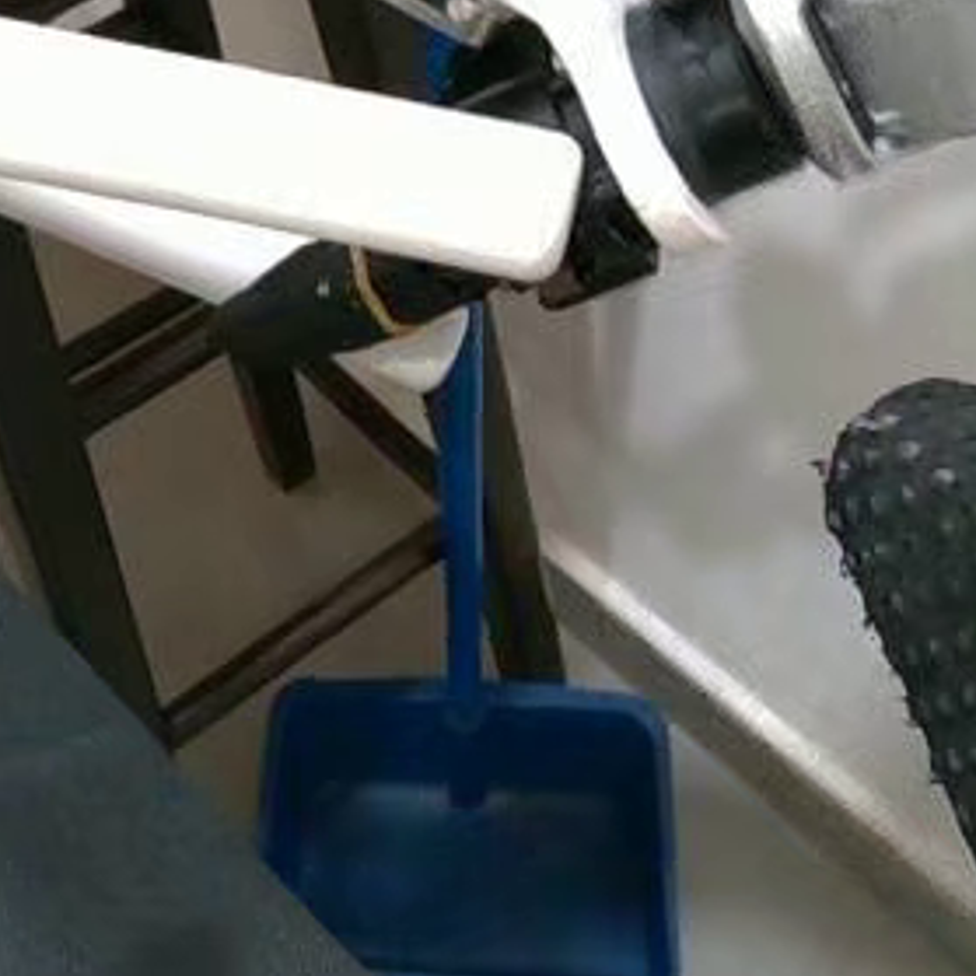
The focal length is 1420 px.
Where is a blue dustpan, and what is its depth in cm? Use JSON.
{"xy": [467, 827], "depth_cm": 88.7}
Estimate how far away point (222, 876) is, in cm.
19.7
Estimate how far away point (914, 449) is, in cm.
9.2
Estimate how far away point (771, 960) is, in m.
0.855
